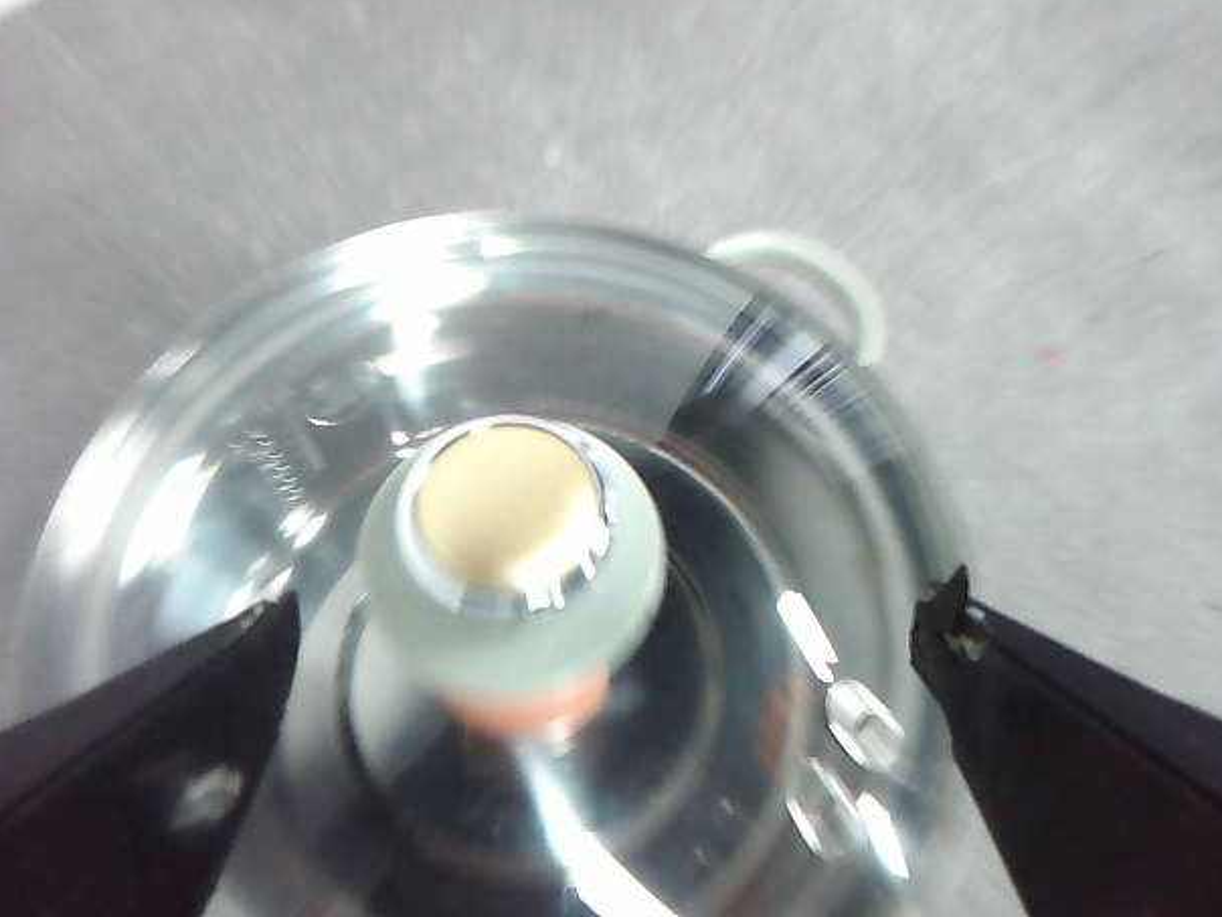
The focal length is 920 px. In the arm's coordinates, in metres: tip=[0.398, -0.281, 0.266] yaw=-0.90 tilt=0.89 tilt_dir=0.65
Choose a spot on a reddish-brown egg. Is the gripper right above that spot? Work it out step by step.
Reddish-brown egg: pixel (525, 707)
Where the gripper would land: (599, 842)
Offset right in the image ≈ -0.018 m
Offset up in the image ≈ 0.008 m
Image right, in the arm's axes = (cos(yaw), sin(yaw)) = (cos(-0.90), sin(-0.90)) = (0.622, -0.783)
Image up, in the arm's axes = (-sin(yaw), cos(yaw)) = (0.783, 0.622)
Move = offset right · image right + offset up · image up = -0.018 · (0.622, -0.783) + 0.008 · (0.783, 0.622) = (-0.005, 0.019) m
Goal = tip + move = (0.398, -0.281) + (-0.005, 0.019) = (0.393, -0.262) m
Distance to move = √((-0.005)² + 0.019²) = 0.01965 m
Lined up (within 0.02 m)? 0.01965 < 0.02, so yes
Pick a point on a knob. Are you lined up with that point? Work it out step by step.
Knob: pixel (512, 539)
Where the gripper would land: (599, 842)
Offset right in the image ≈ -0.019 m
Offset up in the image ≈ 0.033 m
Image right, in the arm's axes = (cos(yaw), sin(yaw)) = (cos(-0.90), sin(-0.90)) = (0.622, -0.783)
Image up, in the arm's axes = (-sin(yaw), cos(yaw)) = (0.783, 0.622)
Move = offset right · image right + offset up · image up = -0.019 · (0.622, -0.783) + 0.033 · (0.783, 0.622) = (0.014, 0.035) m
Goal = tip + move = (0.398, -0.281) + (0.014, 0.035) = (0.412, -0.246) m
Distance to move = √(0.014² + 0.035²) = 0.038 m
Lined up (within 0.02 m)? 0.038 ≥ 0.02, so no
